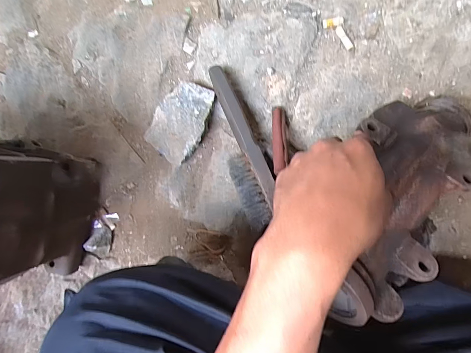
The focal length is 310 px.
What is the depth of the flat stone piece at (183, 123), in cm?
42.4
